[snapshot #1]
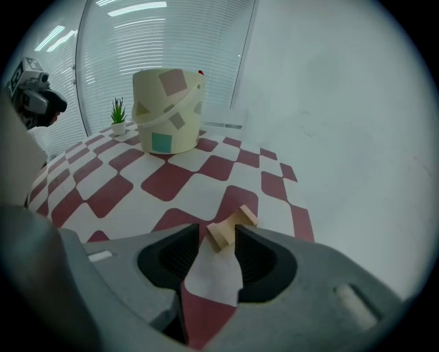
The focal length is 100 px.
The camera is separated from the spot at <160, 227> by 11.7 centimetres.
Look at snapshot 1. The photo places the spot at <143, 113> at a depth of 16.6 centimetres.
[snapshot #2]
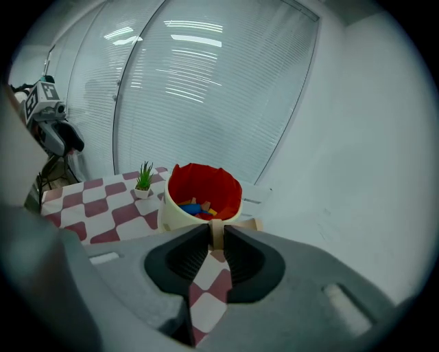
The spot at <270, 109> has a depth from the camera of 47.9 centimetres.
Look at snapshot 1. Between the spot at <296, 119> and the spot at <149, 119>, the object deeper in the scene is the spot at <296, 119>.
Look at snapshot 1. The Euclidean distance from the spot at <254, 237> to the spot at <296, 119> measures 64.4 centimetres.
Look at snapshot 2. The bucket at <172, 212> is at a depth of 15.9 centimetres.
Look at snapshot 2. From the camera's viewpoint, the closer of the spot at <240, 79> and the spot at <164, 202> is the spot at <164, 202>.
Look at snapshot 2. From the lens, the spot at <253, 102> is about 47.2 centimetres away.
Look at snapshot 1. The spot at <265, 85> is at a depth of 50.9 centimetres.
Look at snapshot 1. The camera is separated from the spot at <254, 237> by 6.9 centimetres.
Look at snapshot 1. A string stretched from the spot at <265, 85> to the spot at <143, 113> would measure 71.4 centimetres.
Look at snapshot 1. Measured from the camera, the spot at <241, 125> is 66.2 centimetres away.
